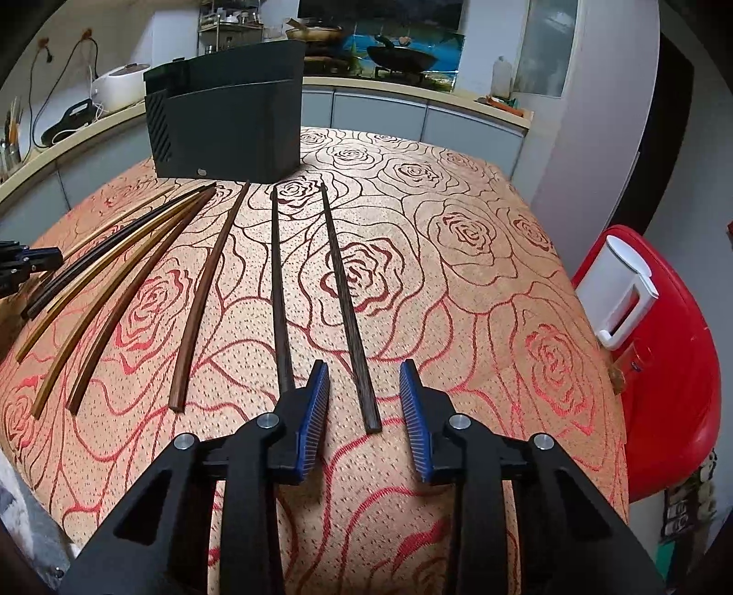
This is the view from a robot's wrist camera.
The surface at (383, 179) appears at a camera distance of 0.306 m.
Going straight from the surface at (123, 336) to the surface at (244, 299) covers 0.085 m.
Of the surface at (377, 201) and the surface at (544, 319), the camera is farther from the surface at (377, 201).
Along the camera's viewing axis, the surface at (420, 324) is 0.159 m out.
The surface at (123, 336) appears at a camera distance of 0.123 m.
Along the camera's viewing axis, the surface at (202, 376) is 0.118 m out.
By my estimate, the surface at (244, 299) is 0.157 m from the camera.
